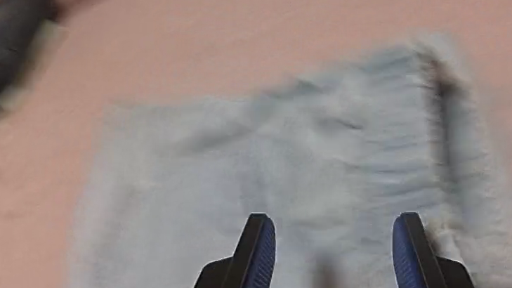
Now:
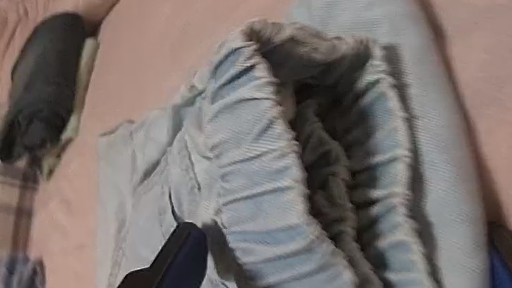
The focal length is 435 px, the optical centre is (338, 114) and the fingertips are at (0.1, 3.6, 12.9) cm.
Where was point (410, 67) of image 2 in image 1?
[483, 119]
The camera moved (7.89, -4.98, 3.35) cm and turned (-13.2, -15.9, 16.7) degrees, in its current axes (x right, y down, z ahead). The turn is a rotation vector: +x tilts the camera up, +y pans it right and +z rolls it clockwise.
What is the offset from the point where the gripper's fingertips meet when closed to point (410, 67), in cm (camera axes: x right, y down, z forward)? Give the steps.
Same point in image 1: (483, 119)
Lens distortion: small
Corrected for the turn = (483, 119) rotated by (13.2, 15.9, -16.7) degrees = (621, -60)
Parallax in x = 621 - 410 = 211 px
Pixels from centre = 621 - 338 = 283 px
Depth = (focal length * move right - pixels from centre * move ahead) / parallax = (435 * 7.89 - 283 * 3.35) / 211 = (3432.15 - 948.05) / 211 = 2484.1 / 211 = 11.8 cm
Right of the camera = (x - centre x) * depth / focal length = (410 - 338) * 11.8 / 435 = 2.0 cm
Down from the camera = (y - centre y) * depth / focal length = (67 - 114) * 11.8 / 435 = -1.3 cm
From the fingertips = (right, down, depth) - fingertips = (2.0, -1.3, 11.8) - (0.1, 3.6, 12.9) = (1.9, -4.9, -1.1) cm
Between the fingers? no
